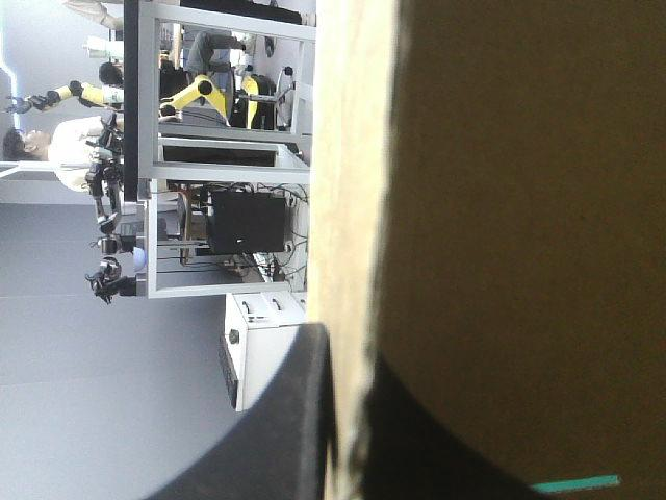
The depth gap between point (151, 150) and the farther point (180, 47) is one hundred eighty centimetres.
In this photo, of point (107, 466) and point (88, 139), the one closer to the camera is point (107, 466).
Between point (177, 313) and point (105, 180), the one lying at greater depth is point (177, 313).
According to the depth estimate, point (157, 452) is two hundred twenty-nine centimetres from the camera.
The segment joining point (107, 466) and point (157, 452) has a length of twenty centimetres.
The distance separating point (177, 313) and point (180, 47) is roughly one hundred seventy-eight centimetres.
